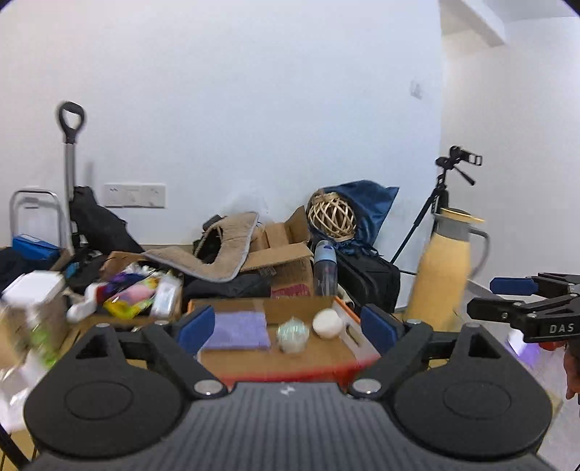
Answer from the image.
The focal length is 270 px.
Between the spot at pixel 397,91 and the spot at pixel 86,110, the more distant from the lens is the spot at pixel 397,91.
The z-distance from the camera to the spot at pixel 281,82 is 95.9 cm.
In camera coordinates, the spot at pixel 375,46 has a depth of 102.8 cm.
